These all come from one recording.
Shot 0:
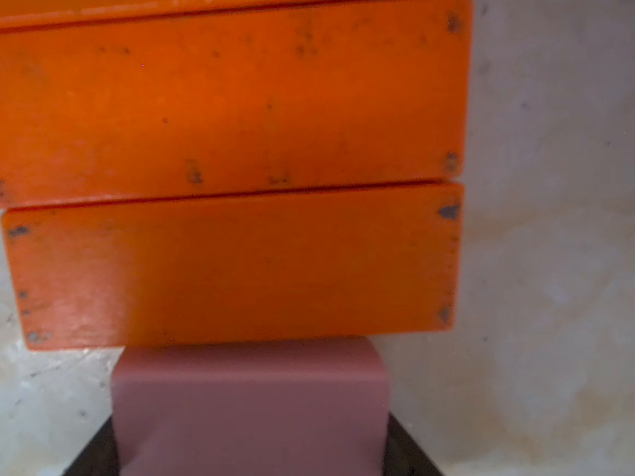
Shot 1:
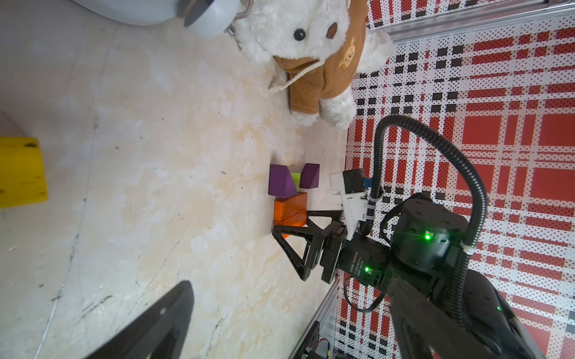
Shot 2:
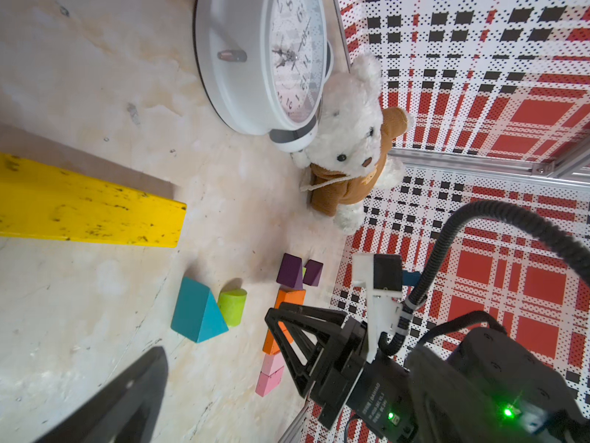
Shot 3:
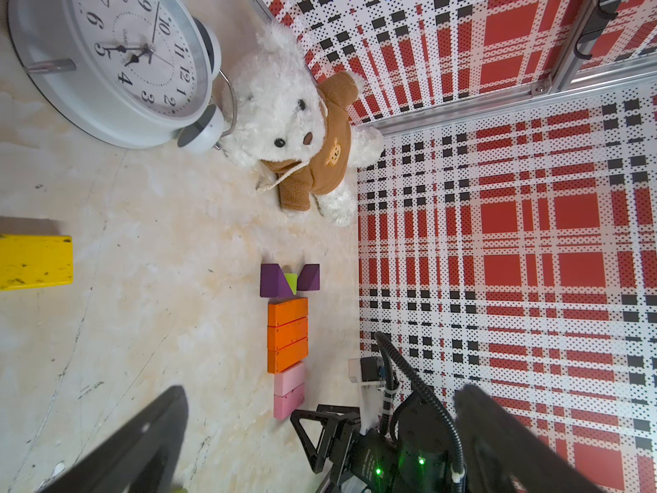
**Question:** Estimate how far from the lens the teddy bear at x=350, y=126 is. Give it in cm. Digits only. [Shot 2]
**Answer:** 28

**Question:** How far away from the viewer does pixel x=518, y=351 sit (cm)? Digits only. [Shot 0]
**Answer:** 11

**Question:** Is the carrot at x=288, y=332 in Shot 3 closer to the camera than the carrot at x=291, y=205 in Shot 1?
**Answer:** No

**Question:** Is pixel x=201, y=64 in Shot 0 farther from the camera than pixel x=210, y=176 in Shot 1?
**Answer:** No

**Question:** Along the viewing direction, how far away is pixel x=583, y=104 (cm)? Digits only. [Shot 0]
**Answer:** 9

